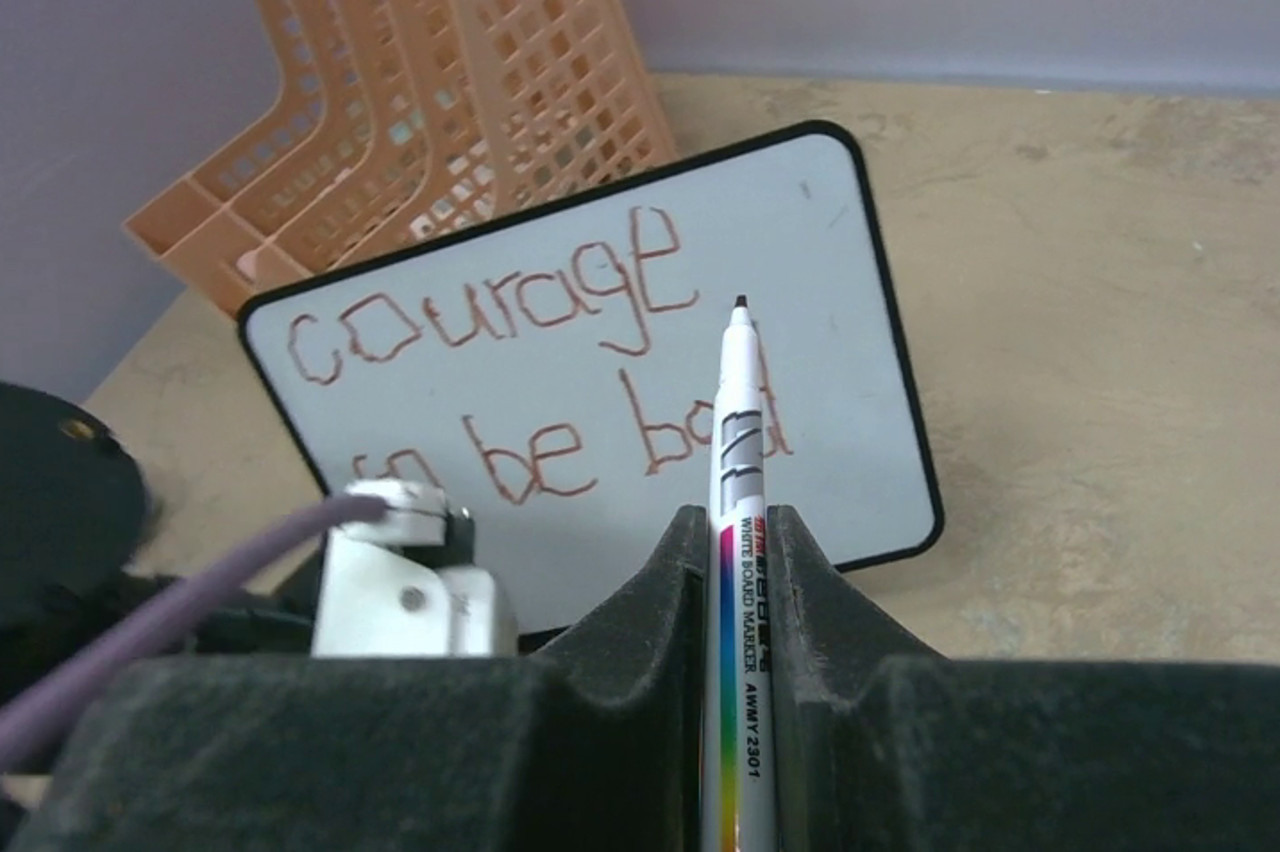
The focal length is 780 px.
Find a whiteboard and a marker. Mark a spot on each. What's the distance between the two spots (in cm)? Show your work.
Whiteboard: at (488, 365), depth ≈ 35.8 cm
Marker: at (735, 822), depth ≈ 10.0 cm
Gap in the image plane ≈ 14.5 cm
Depth gap = 35.8 − 10.0 = 25.8 cm
Straight-line distance = √(gap in the image plane² + depth gap²) = √(14.5² + 25.8²) = 29.6 cm
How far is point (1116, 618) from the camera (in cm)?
37.8
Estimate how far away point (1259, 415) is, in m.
0.413
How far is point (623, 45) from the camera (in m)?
0.521
